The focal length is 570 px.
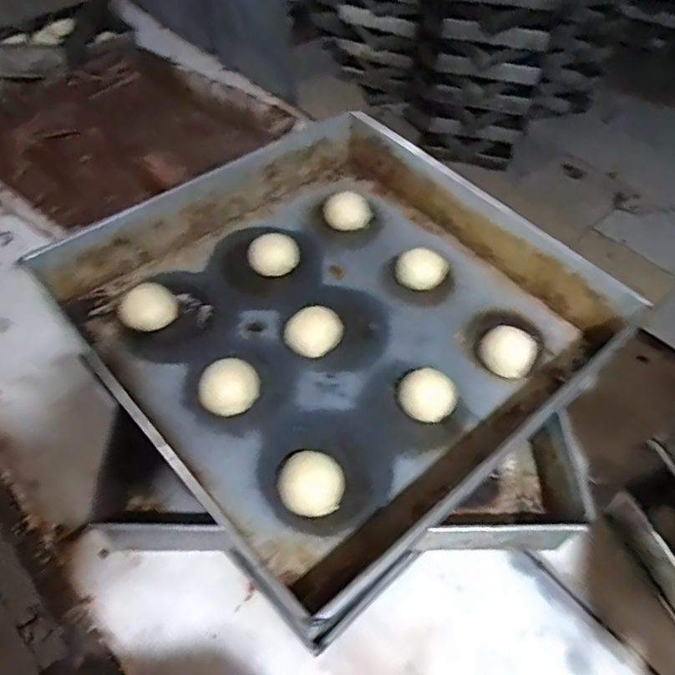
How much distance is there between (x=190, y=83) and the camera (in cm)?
96.0

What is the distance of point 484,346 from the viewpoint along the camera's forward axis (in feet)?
1.778

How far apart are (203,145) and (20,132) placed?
0.276 m

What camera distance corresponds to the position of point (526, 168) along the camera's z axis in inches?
93.97

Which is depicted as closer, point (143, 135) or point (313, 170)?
point (313, 170)

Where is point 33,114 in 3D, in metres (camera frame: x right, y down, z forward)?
(-0.484, -0.355, 0.911)

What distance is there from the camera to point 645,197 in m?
2.402

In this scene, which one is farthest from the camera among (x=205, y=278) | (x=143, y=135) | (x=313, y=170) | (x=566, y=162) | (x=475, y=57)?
(x=566, y=162)

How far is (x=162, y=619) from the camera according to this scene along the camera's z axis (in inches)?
20.60

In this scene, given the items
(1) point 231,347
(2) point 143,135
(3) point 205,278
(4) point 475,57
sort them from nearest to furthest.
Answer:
(1) point 231,347 → (3) point 205,278 → (2) point 143,135 → (4) point 475,57

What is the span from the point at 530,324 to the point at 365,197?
0.244 metres

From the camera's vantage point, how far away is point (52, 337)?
71.4 centimetres

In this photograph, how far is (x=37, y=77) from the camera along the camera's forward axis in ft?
3.205

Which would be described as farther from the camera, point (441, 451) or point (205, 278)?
point (205, 278)

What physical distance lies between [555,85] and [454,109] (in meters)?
0.645

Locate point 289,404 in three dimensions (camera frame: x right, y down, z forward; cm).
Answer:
(-4.3, 6.1, 51.5)

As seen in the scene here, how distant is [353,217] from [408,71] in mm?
2036

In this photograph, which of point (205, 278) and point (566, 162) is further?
point (566, 162)

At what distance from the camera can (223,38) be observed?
149.8cm

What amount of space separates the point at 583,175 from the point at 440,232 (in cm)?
202.5

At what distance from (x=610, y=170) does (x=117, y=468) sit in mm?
2495

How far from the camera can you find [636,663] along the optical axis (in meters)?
0.525

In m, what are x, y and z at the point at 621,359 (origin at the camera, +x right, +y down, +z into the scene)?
(0.364, 0.028, 0.732)
